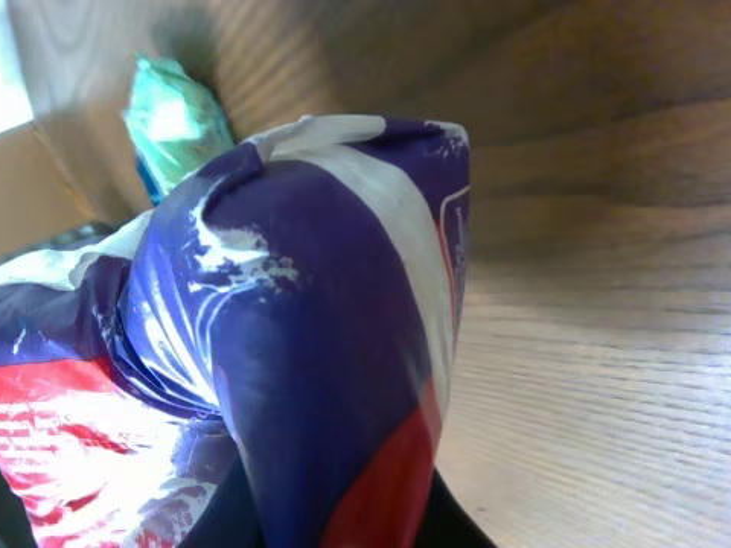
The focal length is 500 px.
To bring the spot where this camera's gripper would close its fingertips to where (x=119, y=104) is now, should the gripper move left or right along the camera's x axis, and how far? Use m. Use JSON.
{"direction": "left", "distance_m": 0.173}

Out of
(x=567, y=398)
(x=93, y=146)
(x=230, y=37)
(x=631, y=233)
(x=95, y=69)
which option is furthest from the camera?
(x=93, y=146)

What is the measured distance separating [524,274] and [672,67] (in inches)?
2.54

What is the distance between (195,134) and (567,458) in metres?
0.20

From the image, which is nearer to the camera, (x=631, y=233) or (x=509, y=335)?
(x=631, y=233)

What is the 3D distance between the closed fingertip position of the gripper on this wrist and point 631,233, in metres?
0.08

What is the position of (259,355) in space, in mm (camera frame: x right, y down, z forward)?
(-13, 10, 60)

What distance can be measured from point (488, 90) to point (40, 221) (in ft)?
3.01

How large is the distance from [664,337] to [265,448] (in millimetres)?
105

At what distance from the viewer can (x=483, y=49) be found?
4.65 inches

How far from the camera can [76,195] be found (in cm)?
79.0

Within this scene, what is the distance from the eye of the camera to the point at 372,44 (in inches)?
5.57

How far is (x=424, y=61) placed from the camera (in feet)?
0.43

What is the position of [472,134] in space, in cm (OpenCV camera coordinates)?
(2.8, -3.7, 13.3)

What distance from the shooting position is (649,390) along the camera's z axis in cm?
13.5

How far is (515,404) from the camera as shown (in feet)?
0.59

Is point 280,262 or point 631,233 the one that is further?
point 631,233

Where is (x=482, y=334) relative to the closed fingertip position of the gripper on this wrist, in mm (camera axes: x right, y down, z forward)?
(50, -14, 80)

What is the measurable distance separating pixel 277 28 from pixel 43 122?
0.69 m

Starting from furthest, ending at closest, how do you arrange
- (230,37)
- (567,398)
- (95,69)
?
(95,69) → (230,37) → (567,398)

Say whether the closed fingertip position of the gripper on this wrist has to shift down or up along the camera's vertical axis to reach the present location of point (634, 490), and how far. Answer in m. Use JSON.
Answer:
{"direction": "down", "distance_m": 0.032}

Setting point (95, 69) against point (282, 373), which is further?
point (95, 69)

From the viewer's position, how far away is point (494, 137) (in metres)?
0.13

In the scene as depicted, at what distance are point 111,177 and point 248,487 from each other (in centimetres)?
52.3

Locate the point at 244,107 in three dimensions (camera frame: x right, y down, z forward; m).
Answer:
(-0.054, -0.074, 0.215)

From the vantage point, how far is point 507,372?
6.84 inches

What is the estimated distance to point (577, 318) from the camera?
14.0 cm
